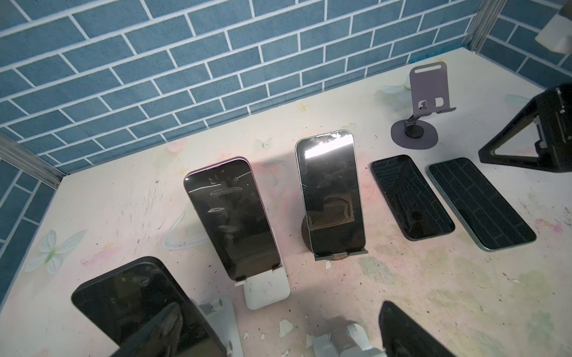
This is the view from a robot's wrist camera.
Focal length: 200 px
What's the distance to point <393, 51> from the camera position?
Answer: 51.4 cm.
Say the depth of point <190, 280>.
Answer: 32.0 cm.
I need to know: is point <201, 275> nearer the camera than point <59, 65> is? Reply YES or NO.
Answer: YES.
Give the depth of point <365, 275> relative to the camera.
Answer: 28.3 cm.
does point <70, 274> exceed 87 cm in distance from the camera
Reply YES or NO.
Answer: NO.
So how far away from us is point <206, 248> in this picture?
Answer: 34.6 cm.
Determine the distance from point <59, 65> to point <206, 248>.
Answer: 44.9 cm.
